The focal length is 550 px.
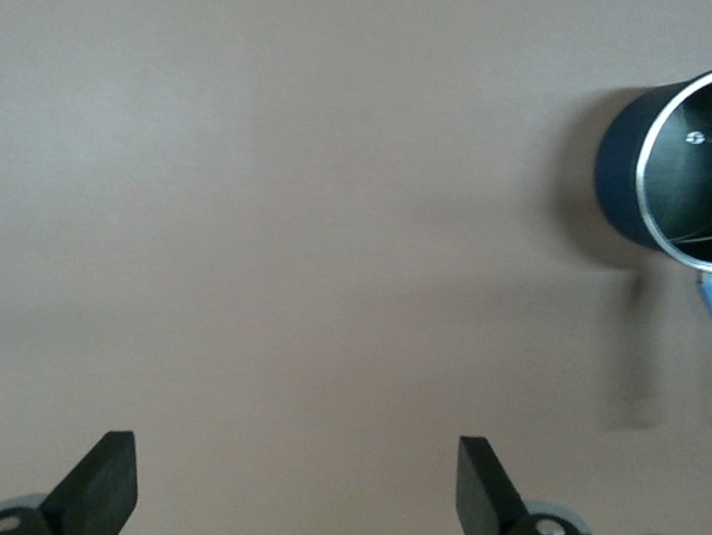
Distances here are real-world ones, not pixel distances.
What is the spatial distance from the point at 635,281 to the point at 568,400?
0.141 meters

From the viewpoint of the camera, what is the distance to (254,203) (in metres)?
0.532

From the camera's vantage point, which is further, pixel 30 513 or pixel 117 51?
pixel 117 51

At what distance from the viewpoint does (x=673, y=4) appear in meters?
0.516

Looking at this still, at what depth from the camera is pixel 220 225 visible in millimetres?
534

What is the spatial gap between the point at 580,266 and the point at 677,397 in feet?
0.604

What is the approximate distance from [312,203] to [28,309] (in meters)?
0.309

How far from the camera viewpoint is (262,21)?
50.1 centimetres

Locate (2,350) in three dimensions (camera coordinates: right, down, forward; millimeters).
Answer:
(-367, 86, 548)

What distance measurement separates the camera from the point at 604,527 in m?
0.618

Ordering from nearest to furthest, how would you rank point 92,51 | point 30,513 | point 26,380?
point 30,513 < point 92,51 < point 26,380

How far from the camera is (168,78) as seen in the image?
0.505 m

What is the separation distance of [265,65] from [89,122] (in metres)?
0.178

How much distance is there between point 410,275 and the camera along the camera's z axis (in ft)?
1.818

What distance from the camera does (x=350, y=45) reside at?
0.509 m

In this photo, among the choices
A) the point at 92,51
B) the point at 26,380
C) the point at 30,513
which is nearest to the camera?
the point at 30,513

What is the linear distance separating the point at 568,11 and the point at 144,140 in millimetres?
419

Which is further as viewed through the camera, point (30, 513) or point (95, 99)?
point (95, 99)

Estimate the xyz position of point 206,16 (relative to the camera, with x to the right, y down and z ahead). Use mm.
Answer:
(-139, -233, 497)

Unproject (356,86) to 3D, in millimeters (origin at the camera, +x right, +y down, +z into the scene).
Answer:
(0, -171, 516)

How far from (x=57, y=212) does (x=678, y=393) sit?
0.668 m

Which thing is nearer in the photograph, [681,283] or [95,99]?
[95,99]

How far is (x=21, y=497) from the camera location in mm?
571
